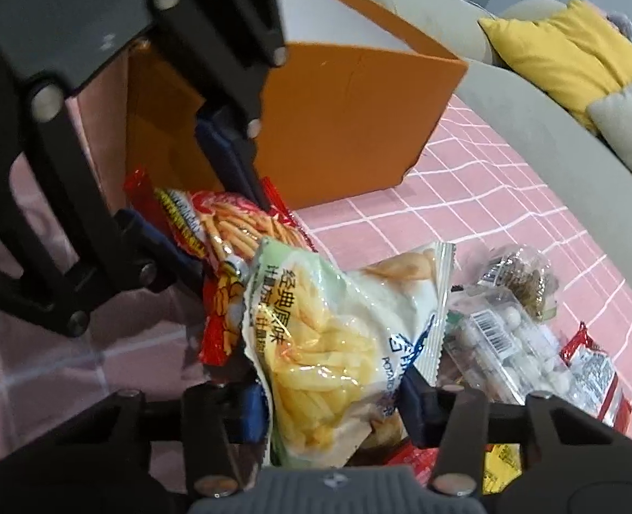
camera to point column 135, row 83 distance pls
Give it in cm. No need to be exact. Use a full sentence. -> From the lens, point column 135, row 83 is about 14 cm away.
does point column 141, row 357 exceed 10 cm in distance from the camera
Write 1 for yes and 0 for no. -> 1
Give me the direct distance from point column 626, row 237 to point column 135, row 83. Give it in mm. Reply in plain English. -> Straight-line distance, point column 626, row 237 to point column 135, row 83: 641 mm.
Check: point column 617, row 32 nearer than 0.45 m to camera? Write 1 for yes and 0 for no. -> 0
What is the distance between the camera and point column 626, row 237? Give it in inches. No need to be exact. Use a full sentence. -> The estimated depth of point column 626, row 237 from the camera is 19 in.
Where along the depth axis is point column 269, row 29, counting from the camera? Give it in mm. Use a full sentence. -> Measured from the camera, point column 269, row 29 is 131 mm away.
